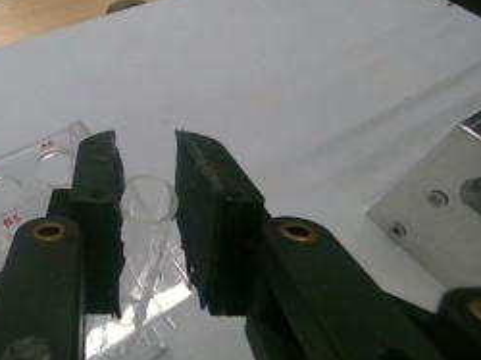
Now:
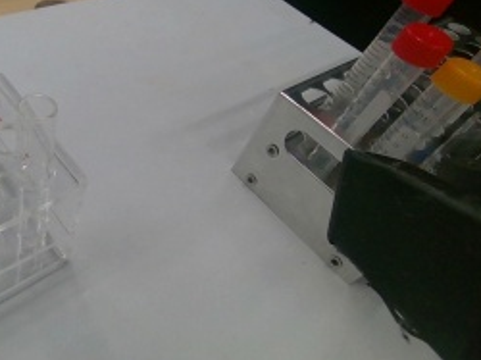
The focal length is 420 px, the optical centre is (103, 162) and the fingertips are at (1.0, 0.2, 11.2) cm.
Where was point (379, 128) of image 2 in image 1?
out of view
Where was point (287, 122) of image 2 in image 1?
[467, 165]
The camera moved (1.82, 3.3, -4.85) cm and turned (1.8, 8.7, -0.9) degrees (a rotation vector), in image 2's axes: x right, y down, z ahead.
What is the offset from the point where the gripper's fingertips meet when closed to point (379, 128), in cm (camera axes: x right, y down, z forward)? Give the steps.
Same point in image 1: out of view, so can't triangulate
Estimated depth ≈ 22.5 cm
Right of the camera ≈ 15.0 cm
Down from the camera ≈ -1.8 cm
From the fingertips = (right, down, depth) - fingertips = (15.0, -1.8, 22.5) - (1.0, 0.2, 11.2) = (14.0, -2.0, 11.3) cm
Between the fingers? no
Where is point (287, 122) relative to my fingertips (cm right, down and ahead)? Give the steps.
Same point in image 1: (467, 165)
Lens distortion: small
With the camera's turn undone = (467, 165) rotated by (-1.8, -8.7, 0.9) degrees = (368, 182)
Shift in x = 368 - 287 = 81 px
Pixels from centre = 368 - 103 = 265 px
Depth = (focal length · move right - pixels from centre · move ahead) / shift = (420 · 1.82 - 265 · (-4.85)) / 81 = (764.4 - (-1285.25)) / 81 = 2049.65 / 81 = 25.3 cm
Right of the camera = (x - centre x) · depth / focal length = (287 - 103) · 25.3 / 420 = 11.1 cm
Down from the camera = (y - centre y) · depth / focal length = (122 - 162) · 25.3 / 420 = -2.4 cm
From the fingertips = (right, down, depth) - fingertips = (11.1, -2.4, 25.3) - (1.0, 0.2, 11.2) = (10.1, -2.6, 14.1) cm
Between the fingers? no
